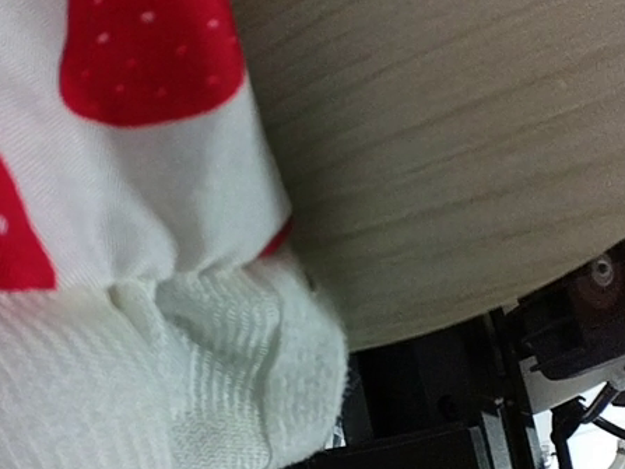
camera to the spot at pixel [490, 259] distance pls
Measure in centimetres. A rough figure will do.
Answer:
6
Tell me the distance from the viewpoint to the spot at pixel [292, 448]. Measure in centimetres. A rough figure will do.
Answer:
6
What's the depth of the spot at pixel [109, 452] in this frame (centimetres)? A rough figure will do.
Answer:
4
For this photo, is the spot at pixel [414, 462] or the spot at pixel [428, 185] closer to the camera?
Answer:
spot at pixel [428, 185]
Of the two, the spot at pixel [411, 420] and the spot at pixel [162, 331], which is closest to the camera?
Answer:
spot at pixel [162, 331]
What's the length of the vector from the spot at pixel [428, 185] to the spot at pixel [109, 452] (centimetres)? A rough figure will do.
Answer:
5
